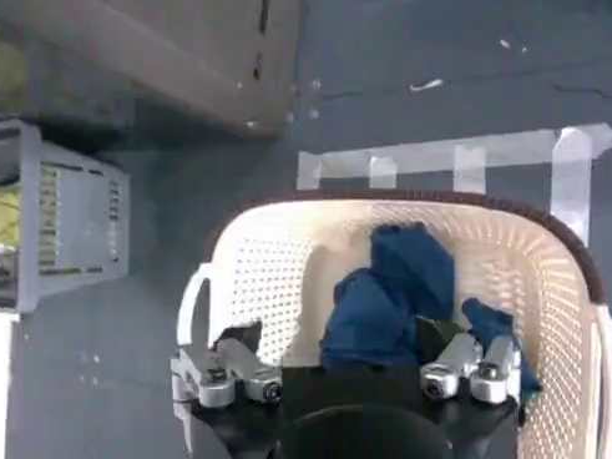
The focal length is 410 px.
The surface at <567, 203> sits 20.2 inches from the camera.
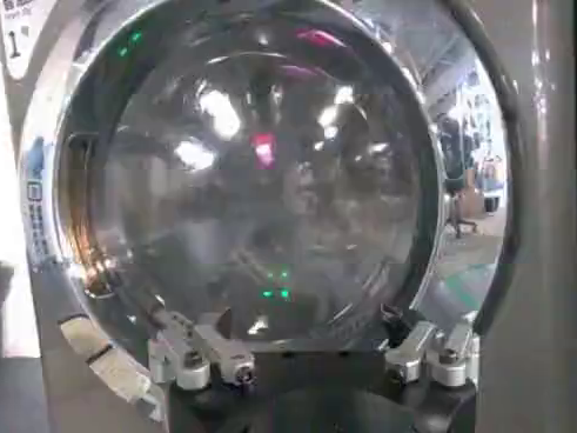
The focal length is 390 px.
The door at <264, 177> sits 18.8 inches from the camera.
